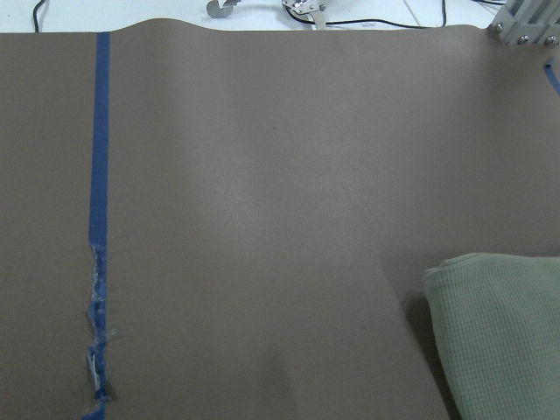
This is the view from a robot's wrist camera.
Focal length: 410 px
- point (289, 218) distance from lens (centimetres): 26
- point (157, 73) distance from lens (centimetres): 32
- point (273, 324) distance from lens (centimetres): 23
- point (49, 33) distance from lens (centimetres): 32
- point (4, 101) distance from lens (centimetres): 28
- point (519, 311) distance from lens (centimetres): 24
